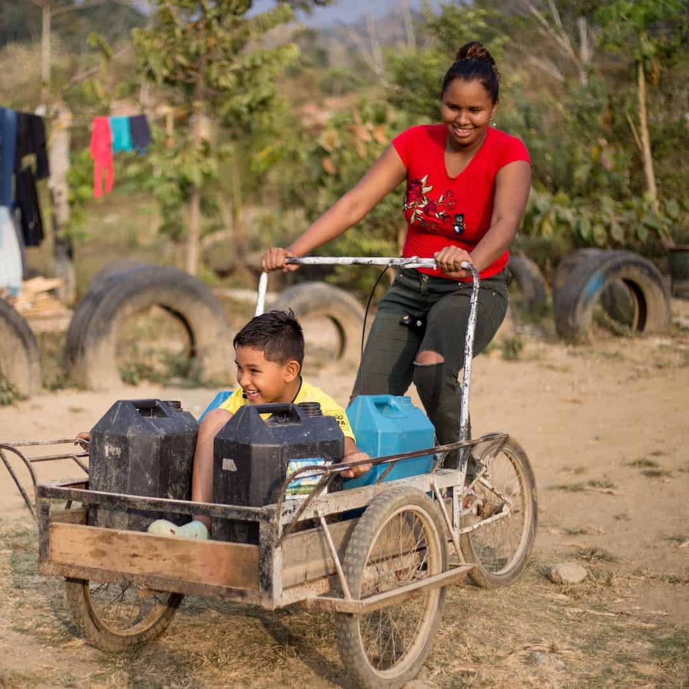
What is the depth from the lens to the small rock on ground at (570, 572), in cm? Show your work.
Edge pixels: (548, 577), (587, 571)
Real size across the line of sight ~ 18.2 cm
Size in the image = sqrt((587 - 548)**2 + (577 - 571)**2) = 39 px
Focal length ~ 1040 px
Distance from the camera = focal length * real size / size in the image = 1040 * 18.2 / 39 = 485.3 cm
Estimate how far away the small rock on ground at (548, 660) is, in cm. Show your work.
Edge pixels: (528, 655), (564, 666)
Real size across the line of sight ~ 13.9 cm
Size in the image = sqrt((564 - 528)**2 + (666 - 655)**2) = 38 px
Distance from the camera = focal length * real size / size in the image = 1040 * 13.9 / 38 = 380.4 cm
